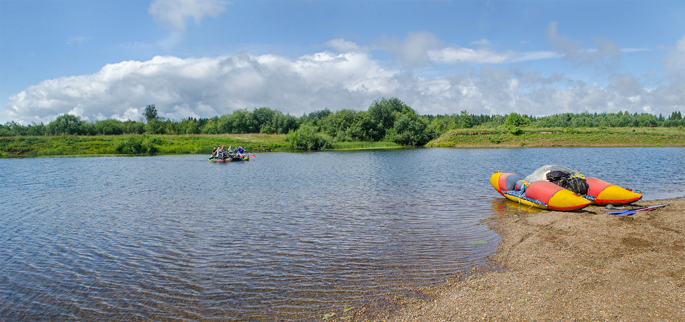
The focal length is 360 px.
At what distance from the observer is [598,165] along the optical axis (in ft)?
95.6

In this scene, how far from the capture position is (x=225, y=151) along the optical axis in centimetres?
4641

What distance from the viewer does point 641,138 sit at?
66.5 meters

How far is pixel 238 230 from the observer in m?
11.8

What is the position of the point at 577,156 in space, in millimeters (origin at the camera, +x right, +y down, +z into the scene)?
(27651, -577, 41969)

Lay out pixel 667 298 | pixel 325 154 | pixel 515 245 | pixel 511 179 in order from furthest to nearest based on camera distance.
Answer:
1. pixel 325 154
2. pixel 511 179
3. pixel 515 245
4. pixel 667 298

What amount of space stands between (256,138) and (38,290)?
71.4 meters

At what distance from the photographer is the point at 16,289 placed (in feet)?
24.9

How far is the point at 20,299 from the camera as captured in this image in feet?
23.3

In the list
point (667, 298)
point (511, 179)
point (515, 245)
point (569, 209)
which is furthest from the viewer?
point (511, 179)

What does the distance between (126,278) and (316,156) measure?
4530 centimetres

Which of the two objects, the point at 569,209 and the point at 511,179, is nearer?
the point at 569,209

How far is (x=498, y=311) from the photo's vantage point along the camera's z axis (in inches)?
219

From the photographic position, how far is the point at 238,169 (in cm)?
3472

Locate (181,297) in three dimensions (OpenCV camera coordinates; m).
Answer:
(-3.13, 2.66, 6.94)

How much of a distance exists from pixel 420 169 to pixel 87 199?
23.1 meters

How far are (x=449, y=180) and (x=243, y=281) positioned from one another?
17.5 metres

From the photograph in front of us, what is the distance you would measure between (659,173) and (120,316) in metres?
29.9

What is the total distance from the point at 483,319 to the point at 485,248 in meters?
4.31

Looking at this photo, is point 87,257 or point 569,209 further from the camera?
point 569,209

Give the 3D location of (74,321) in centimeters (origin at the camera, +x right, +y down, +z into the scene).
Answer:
(-467, 279, 621)

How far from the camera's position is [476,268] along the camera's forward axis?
792 centimetres
